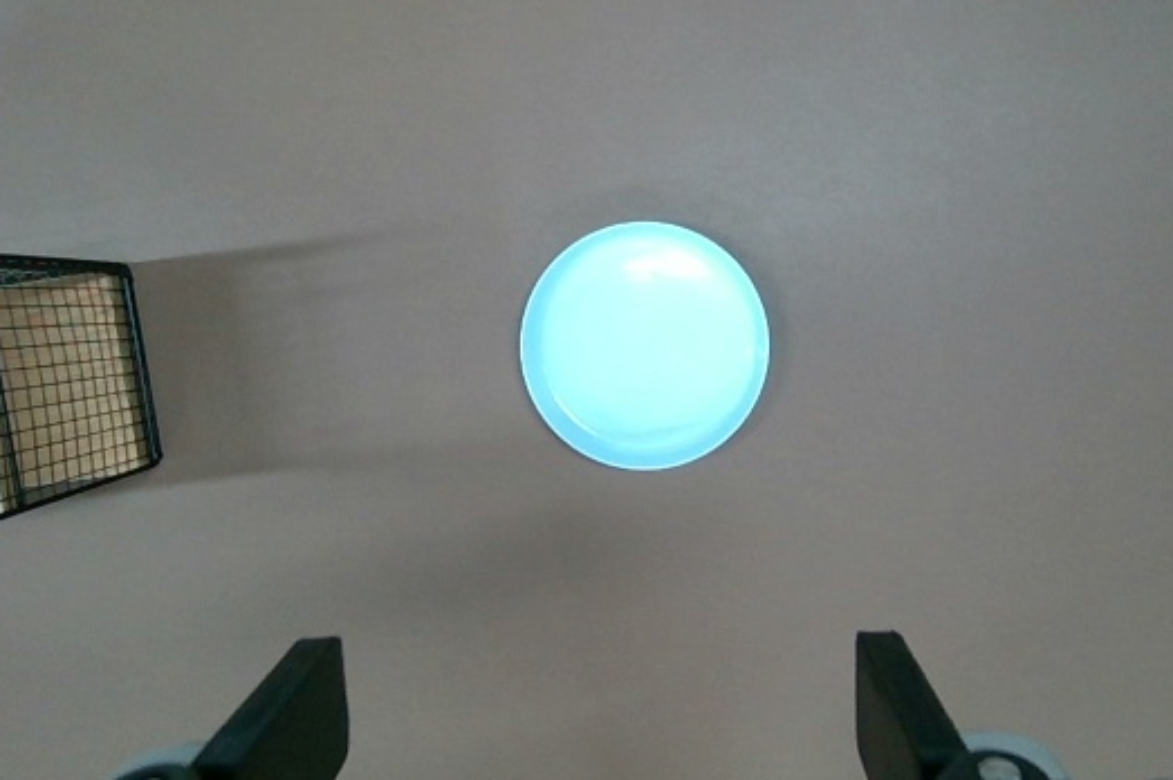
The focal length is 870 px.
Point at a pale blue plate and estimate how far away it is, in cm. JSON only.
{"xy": [644, 348], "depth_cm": 66.5}
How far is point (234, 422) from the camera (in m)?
0.67
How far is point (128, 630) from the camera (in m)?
0.68
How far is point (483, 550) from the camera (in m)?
0.68
